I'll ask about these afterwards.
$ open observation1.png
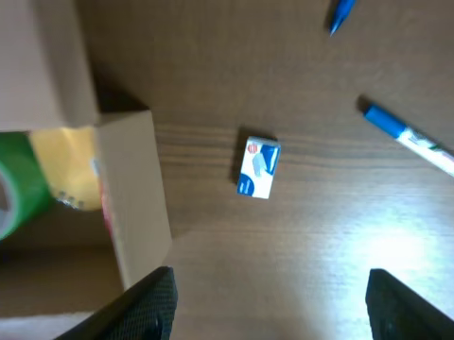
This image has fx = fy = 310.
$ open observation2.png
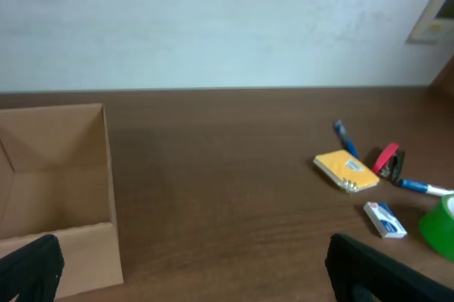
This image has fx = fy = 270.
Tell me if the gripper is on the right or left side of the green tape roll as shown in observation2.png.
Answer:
Left
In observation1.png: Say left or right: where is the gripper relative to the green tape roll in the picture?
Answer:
Right
